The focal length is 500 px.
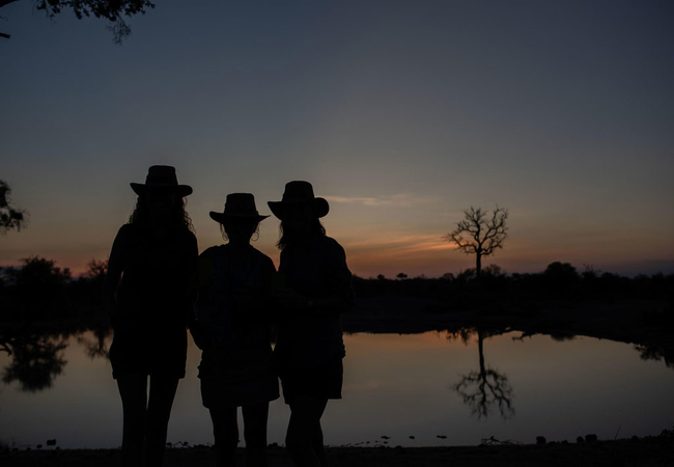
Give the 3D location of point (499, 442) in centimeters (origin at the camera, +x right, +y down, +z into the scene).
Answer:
(209, 269, 649)

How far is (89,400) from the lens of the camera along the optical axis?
9.84m

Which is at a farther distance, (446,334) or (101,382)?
(446,334)

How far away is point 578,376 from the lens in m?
10.9

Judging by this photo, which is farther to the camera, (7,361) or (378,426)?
(7,361)

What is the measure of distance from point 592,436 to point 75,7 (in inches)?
314

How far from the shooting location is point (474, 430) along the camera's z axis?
24.3ft

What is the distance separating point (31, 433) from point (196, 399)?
8.92ft

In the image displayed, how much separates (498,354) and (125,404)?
13370 millimetres

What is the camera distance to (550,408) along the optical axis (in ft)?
27.9

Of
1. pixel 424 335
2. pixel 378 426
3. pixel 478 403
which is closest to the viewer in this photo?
pixel 378 426

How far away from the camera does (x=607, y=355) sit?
13.7 m

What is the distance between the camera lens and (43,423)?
816 cm

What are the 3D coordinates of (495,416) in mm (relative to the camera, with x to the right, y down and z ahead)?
(2550, 2951, 8117)

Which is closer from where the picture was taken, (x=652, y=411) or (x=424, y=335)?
(x=652, y=411)

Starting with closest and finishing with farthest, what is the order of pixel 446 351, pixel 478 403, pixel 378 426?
pixel 378 426 < pixel 478 403 < pixel 446 351

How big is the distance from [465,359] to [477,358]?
0.41m

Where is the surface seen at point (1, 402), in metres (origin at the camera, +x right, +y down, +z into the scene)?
(-6.53, 3.28, 9.80)

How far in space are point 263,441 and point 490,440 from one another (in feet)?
16.0

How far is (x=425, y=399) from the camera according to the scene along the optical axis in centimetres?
925

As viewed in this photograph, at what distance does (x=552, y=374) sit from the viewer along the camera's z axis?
11.3m

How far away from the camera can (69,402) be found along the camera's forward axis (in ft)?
31.7

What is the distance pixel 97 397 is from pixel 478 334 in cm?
1461
